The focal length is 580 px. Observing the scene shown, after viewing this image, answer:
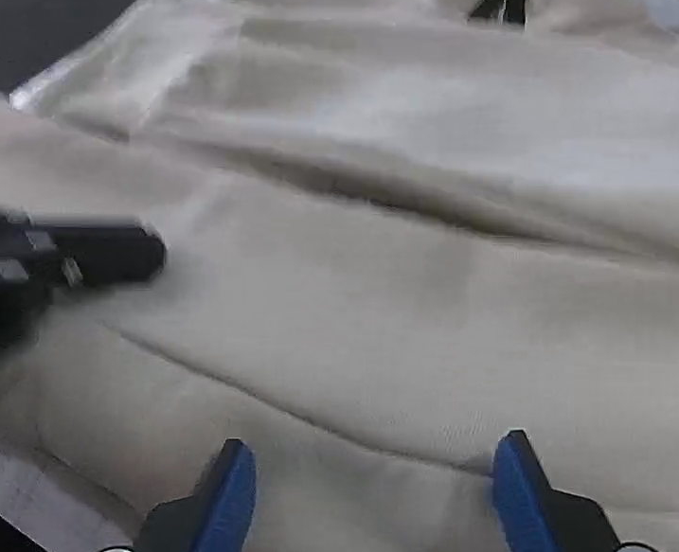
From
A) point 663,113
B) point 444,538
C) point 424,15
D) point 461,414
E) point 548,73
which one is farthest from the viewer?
point 424,15

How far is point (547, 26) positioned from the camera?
33.0cm

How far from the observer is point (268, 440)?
0.137 metres

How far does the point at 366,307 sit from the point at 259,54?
0.177m

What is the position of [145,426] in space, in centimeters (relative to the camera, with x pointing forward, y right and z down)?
(14.0, -5.0, 3.8)

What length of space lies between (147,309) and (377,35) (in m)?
0.211

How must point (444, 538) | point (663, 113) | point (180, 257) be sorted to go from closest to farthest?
1. point (444, 538)
2. point (180, 257)
3. point (663, 113)

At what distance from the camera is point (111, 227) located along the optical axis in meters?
0.174

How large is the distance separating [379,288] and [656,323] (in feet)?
0.288

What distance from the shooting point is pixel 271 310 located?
0.576 feet

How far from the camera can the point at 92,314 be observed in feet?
0.554

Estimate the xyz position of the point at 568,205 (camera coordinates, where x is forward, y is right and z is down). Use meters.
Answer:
(0.183, 0.076, -0.024)

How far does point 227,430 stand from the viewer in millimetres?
137

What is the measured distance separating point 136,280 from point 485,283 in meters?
0.111

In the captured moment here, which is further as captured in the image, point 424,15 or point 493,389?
point 424,15

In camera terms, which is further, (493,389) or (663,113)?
(663,113)

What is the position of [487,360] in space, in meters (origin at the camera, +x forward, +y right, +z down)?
(0.160, 0.042, 0.024)

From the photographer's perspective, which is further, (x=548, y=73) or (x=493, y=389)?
(x=548, y=73)

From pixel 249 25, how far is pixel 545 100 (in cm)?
17.3

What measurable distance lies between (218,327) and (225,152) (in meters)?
0.086

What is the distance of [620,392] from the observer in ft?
0.484

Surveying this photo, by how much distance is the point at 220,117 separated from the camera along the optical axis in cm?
24.1

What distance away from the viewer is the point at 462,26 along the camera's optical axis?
301mm
